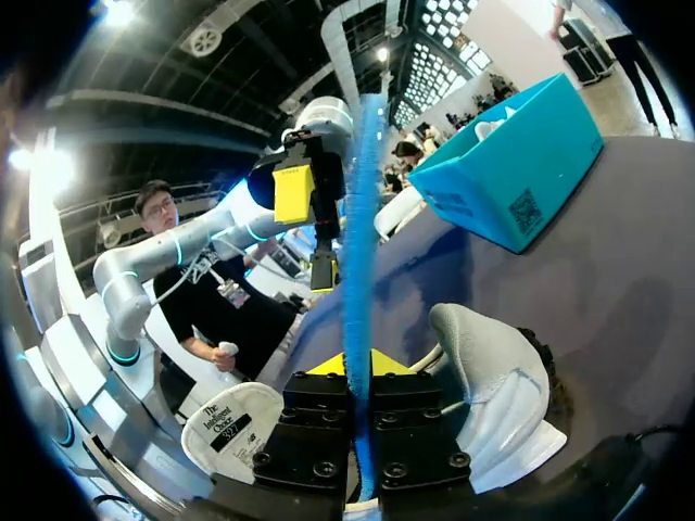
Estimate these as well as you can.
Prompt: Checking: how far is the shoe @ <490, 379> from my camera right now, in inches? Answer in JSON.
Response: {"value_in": 2.9}

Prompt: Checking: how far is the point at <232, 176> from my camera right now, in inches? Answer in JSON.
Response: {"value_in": 222.4}

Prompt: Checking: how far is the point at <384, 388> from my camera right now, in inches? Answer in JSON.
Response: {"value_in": 3.0}

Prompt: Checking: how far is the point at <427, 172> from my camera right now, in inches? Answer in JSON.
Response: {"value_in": 13.4}

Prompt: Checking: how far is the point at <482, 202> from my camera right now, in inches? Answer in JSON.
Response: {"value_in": 9.4}

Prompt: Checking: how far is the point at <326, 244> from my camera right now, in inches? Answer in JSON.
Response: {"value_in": 11.1}

